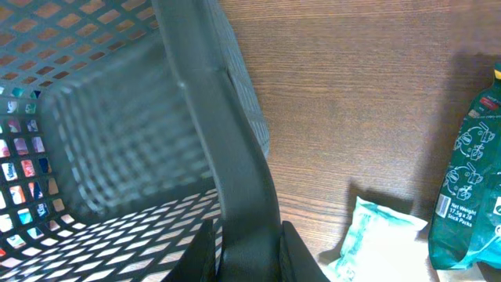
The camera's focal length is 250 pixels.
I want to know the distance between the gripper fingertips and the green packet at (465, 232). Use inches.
11.2 inches.

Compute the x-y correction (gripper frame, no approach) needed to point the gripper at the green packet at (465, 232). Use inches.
8.8 inches right, 4.8 inches down.

